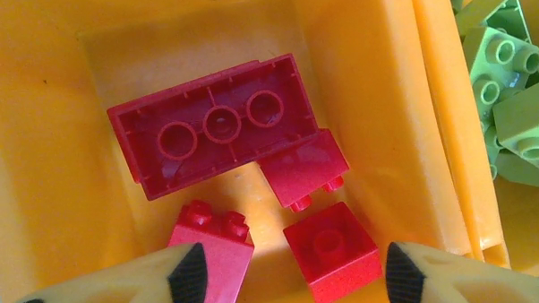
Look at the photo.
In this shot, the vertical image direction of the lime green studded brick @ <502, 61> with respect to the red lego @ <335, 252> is up.
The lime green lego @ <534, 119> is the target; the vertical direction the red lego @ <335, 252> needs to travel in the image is up.
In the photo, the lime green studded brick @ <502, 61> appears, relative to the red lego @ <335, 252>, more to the right.
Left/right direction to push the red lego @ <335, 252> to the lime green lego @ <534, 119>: right.
